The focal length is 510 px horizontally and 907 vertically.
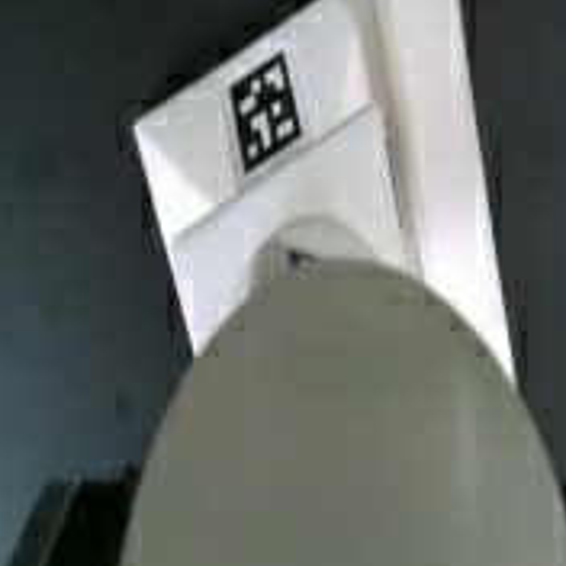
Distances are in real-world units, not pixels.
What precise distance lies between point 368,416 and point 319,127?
0.371 ft

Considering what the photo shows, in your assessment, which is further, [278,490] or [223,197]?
[223,197]

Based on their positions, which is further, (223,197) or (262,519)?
(223,197)

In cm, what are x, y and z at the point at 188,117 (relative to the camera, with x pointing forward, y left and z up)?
(17.8, 3.3, 3.3)

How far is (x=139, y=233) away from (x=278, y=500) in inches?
5.63

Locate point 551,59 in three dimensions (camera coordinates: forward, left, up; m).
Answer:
(0.189, -0.102, 0.048)

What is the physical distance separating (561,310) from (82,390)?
7.70 inches

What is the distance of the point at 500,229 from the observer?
201mm

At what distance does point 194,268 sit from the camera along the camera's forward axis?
13.6 cm

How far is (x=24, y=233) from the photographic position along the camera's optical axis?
19.4 cm

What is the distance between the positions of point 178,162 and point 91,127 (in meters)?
0.035

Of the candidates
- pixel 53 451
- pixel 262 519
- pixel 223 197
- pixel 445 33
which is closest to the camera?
pixel 262 519

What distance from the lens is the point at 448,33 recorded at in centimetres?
15.4

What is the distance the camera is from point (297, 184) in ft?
0.436

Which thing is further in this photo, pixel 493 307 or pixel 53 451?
pixel 53 451

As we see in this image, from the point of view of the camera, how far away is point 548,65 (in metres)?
0.190

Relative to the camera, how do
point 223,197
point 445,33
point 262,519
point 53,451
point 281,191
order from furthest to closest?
point 53,451
point 223,197
point 445,33
point 281,191
point 262,519

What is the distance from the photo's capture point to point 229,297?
13.7 centimetres

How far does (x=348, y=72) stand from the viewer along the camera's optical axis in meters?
0.173

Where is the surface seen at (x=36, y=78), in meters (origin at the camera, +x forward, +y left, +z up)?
(0.184, 0.088, 0.041)

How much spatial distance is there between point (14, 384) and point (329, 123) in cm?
13.6

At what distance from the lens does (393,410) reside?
0.068 meters

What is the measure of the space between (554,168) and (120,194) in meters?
0.168
